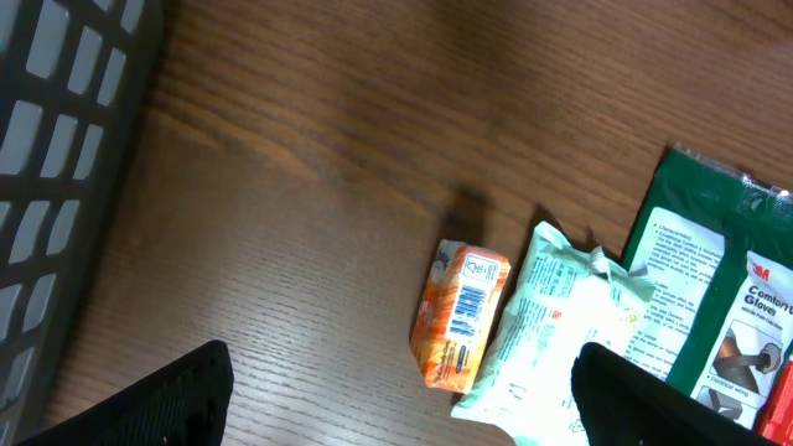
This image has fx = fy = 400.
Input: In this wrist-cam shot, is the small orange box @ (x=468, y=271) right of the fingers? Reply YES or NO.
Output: YES
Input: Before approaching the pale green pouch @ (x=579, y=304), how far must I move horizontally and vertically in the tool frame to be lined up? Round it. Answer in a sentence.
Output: Move the gripper 4 inches to the right and 3 inches down.
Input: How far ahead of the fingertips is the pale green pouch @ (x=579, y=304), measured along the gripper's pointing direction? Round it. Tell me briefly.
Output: About 5 inches.
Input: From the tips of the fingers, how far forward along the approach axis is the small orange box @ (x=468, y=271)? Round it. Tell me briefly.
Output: Looks like 4 inches.
